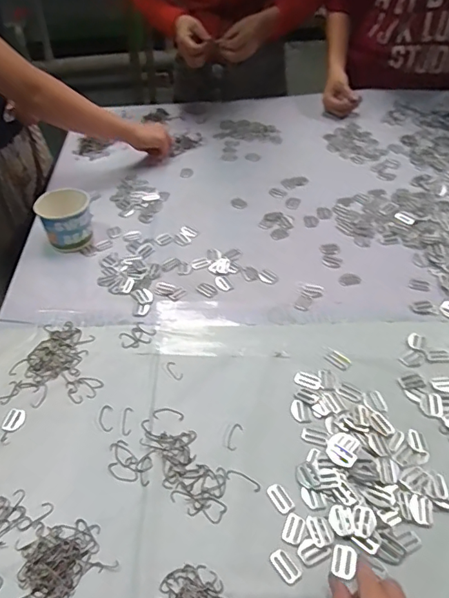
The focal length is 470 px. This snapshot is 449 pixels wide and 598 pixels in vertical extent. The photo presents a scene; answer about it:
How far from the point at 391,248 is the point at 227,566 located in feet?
1.982

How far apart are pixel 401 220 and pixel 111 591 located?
768 millimetres

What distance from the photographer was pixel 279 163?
1080 millimetres

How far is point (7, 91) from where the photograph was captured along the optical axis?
92.8 centimetres

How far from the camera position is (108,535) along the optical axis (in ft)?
1.586

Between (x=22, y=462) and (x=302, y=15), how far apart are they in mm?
1235

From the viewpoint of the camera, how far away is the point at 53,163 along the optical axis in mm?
1166

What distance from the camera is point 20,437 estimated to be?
571 millimetres

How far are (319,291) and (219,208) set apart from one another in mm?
290

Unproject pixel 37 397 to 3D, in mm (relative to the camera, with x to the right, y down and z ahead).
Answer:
(-259, 136, 616)

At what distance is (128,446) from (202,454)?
0.094 m

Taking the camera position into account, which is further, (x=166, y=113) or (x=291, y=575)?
(x=166, y=113)

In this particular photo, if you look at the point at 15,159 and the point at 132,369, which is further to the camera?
the point at 15,159

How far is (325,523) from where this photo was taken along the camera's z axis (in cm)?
50.3

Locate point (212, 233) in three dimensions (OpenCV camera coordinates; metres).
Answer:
(-0.026, -0.116, 0.896)

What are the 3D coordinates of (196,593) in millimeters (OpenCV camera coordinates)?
(-28, 297, 446)

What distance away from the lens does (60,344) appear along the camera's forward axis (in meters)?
0.683

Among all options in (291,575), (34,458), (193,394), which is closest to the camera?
(291,575)

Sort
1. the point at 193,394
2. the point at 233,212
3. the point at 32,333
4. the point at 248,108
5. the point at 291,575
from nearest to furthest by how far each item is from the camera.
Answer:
the point at 291,575 < the point at 193,394 < the point at 32,333 < the point at 233,212 < the point at 248,108

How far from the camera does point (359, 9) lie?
1381 mm

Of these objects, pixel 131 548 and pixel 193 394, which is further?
pixel 193 394

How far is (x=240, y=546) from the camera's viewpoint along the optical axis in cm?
48.3

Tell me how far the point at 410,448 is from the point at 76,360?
0.455 metres
